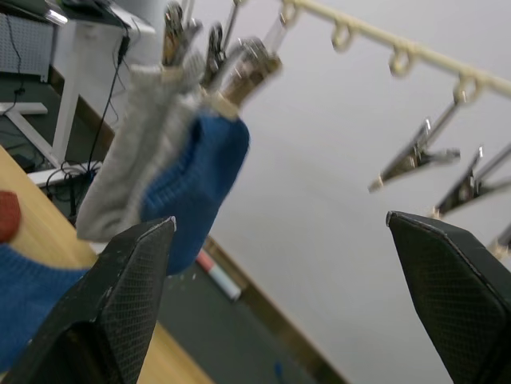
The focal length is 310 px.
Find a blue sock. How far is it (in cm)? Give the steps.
Position in the image: (190, 191)
Endpoints: (161, 175), (220, 205)
Span in pixels = √((220 - 161)² + (205 - 175)²) = 66 px
Actual span ≈ 5.0 cm
Distance = focal length × actual span / span in pixels = 310 × 5.0 / 66 = 23.5 cm
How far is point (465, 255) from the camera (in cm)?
6.8
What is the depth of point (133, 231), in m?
0.083
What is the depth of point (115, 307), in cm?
6.2
